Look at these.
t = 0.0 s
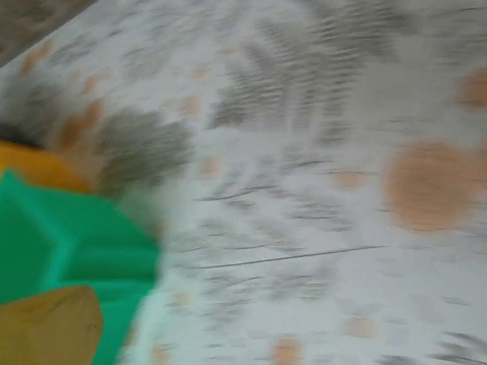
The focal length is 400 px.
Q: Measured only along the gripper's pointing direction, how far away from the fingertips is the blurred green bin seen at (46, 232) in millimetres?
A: 124 millimeters or so.
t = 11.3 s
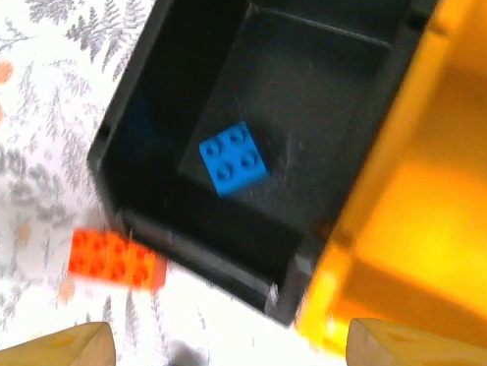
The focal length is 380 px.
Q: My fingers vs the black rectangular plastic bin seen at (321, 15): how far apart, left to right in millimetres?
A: For the black rectangular plastic bin seen at (321, 15): 57 millimeters to the right.
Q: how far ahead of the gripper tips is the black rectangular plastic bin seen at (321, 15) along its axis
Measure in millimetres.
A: 180 millimeters in the pointing direction.
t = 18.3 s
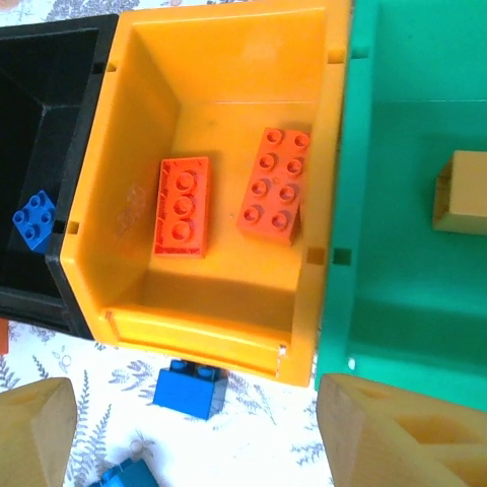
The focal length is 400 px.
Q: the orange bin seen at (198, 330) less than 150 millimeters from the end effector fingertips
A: Yes
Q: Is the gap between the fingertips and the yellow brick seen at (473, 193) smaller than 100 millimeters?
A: No
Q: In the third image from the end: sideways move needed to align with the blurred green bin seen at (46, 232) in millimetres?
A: Should be 147 millimeters to the left.
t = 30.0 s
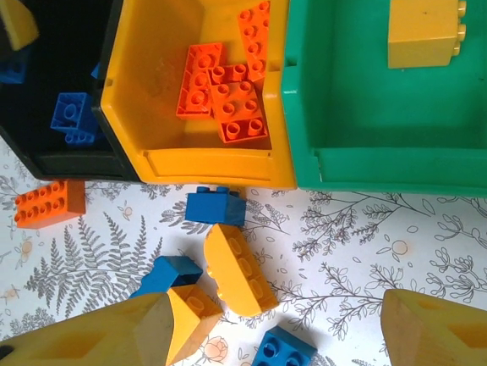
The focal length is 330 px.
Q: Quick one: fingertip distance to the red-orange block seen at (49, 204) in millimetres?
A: The red-orange block seen at (49, 204) is 284 millimeters away.
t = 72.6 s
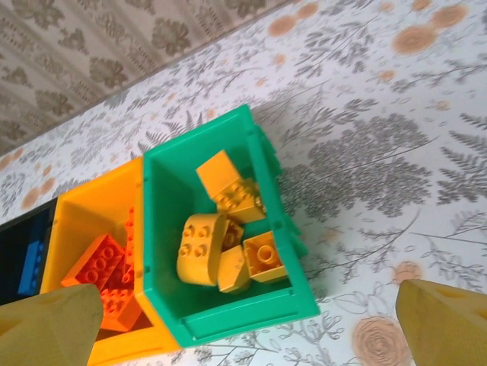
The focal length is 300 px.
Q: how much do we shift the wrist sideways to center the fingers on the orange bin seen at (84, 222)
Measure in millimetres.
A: 187 millimeters to the left to line up with the orange bin seen at (84, 222).
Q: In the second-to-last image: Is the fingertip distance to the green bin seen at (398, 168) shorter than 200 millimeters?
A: Yes
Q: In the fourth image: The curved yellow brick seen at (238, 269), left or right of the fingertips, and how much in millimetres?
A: Best guess: 22 millimeters to the left.
